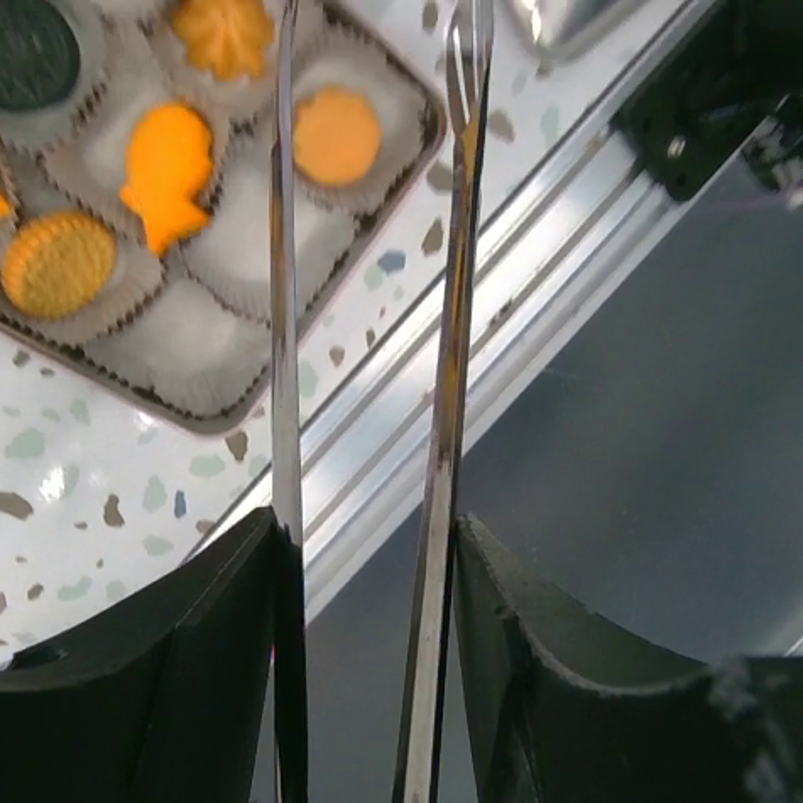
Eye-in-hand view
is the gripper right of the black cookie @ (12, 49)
Yes.
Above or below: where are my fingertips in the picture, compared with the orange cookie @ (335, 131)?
Below.
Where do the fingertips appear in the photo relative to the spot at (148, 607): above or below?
Above.
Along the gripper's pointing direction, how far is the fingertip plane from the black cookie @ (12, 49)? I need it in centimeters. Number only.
18.9
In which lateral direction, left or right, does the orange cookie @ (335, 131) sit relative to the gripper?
left
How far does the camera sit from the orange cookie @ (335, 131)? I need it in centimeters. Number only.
29.5
